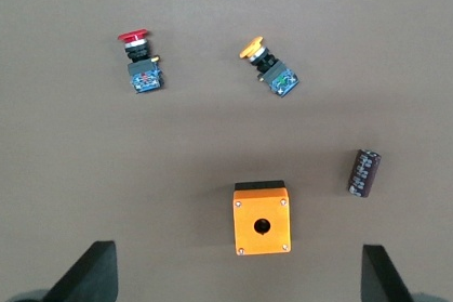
The physical width of the orange box comes out to 7 centimeters.
The range from the camera to the orange box is 54 centimeters.
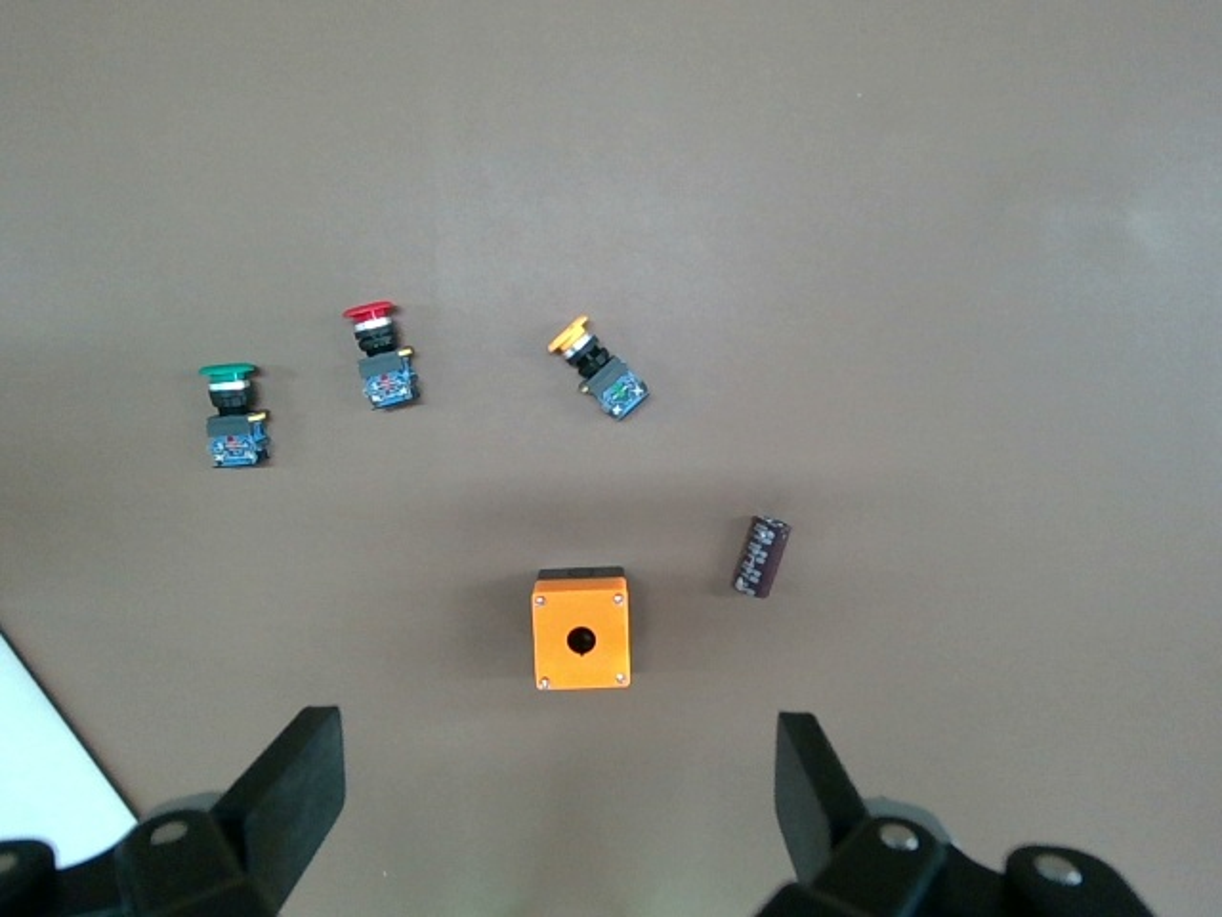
The range from the camera to the orange box is 56 centimeters.
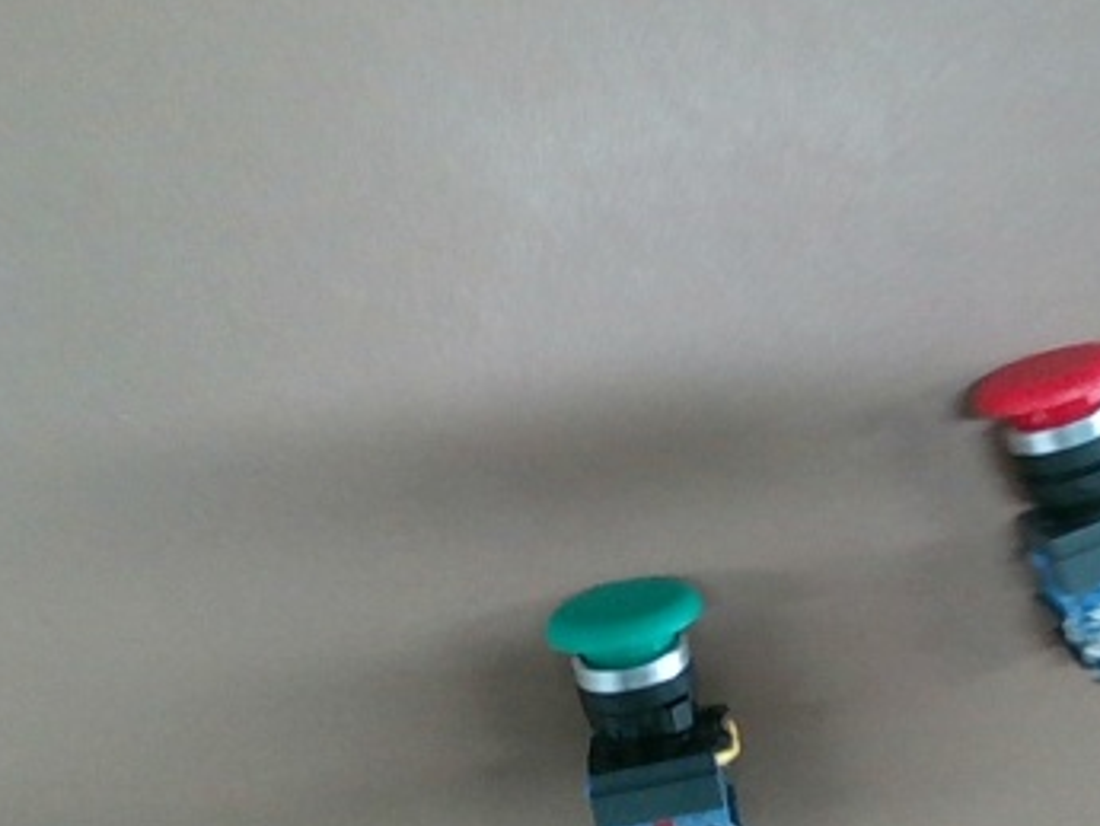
The range from the camera to the green-capped button is 30 centimeters.
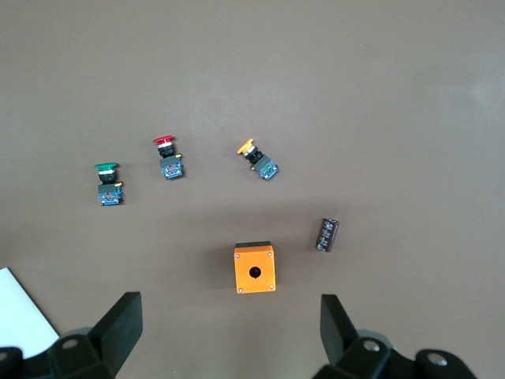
The range from the camera to the orange box is 56 centimeters.
